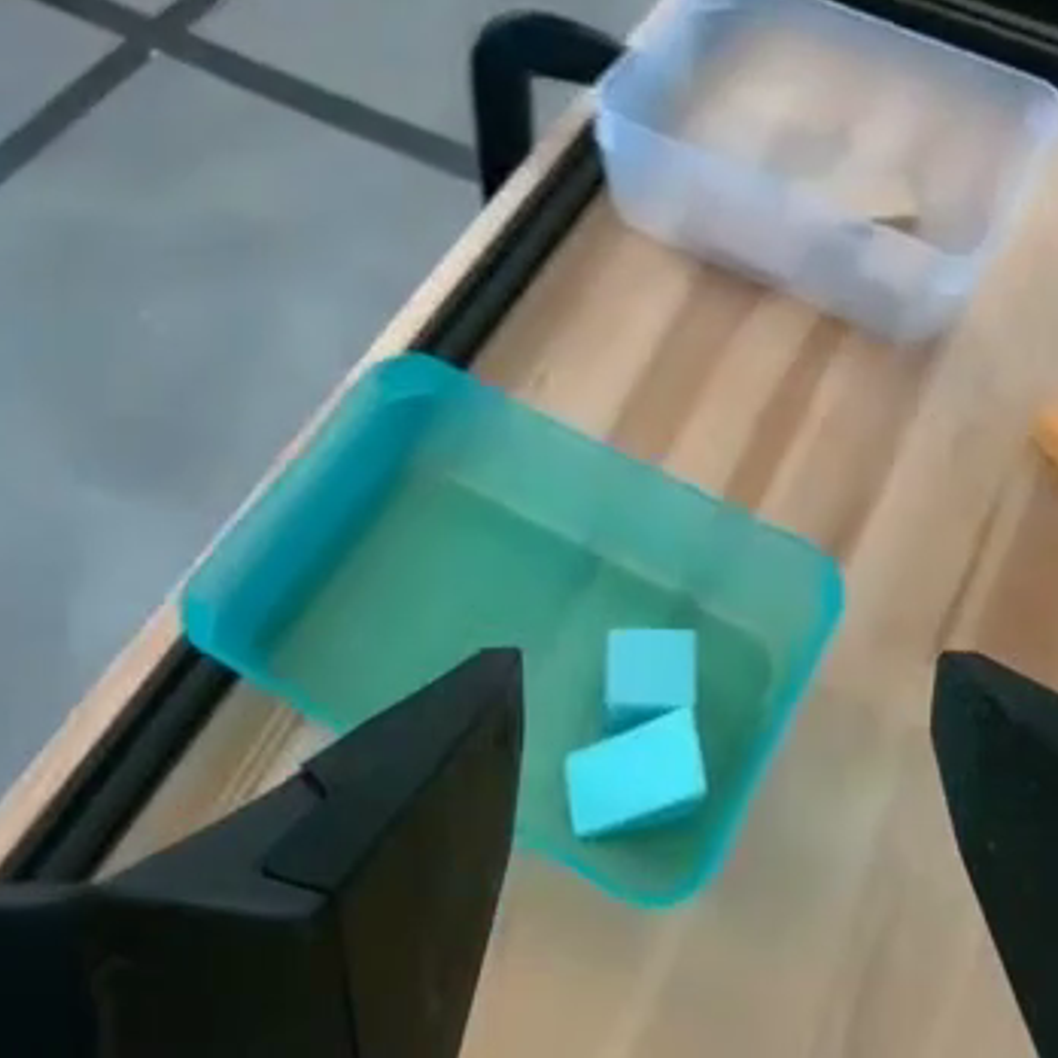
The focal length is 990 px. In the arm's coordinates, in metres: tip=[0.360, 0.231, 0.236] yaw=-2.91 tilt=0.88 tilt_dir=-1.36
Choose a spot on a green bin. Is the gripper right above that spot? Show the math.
Green bin: pixel (408, 536)
Spot straight below the gripper: (671, 969)
Error right in the picture ≈ -0.102 m
Error up in the picture ≈ 0.155 m
Picture right, in the arm's axes = (cos(yaw), sin(yaw)) = (cos(-2.91), sin(-2.91)) = (-0.973, -0.230)
Picture up, in the arm's axes = (-sin(yaw), cos(yaw)) = (0.230, -0.973)
Move = error right * picture right + error up * picture up = -0.102 * (-0.973, -0.230) + 0.155 * (0.230, -0.973) = (0.135, -0.127) m
Target = tip + move = (0.360, 0.231) + (0.135, -0.127) = (0.495, 0.104) m
Length of the move = sqrt(0.135^2 + (-0.127)^2) = 0.185 m
Lined up (within 0.02 m)? 0.185 >= 0.02, so no
